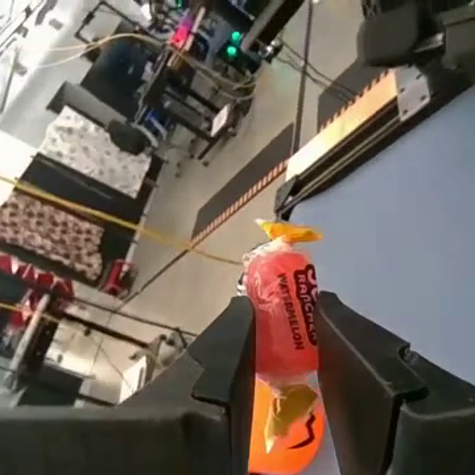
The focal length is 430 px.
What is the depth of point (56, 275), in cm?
395.1
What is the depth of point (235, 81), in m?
5.034
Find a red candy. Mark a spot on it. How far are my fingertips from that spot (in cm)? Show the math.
Where the fingertips would meet: pixel (292, 316), depth ≈ 11.0 cm
Red candy: pixel (280, 281), depth ≈ 10.3 cm
Ahead = object depth − fingertip depth = 10.3 − 11.0 = -0.7 cm
Right of the fingertips ≈ -0.3 cm
Down from the fingertips ≈ -1.0 cm
Distance = √(ahead² + right² + down²) = √((-0.7)² + (-0.3)² + (-1.0)²) = 1.3 cm
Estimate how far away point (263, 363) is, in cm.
6.9
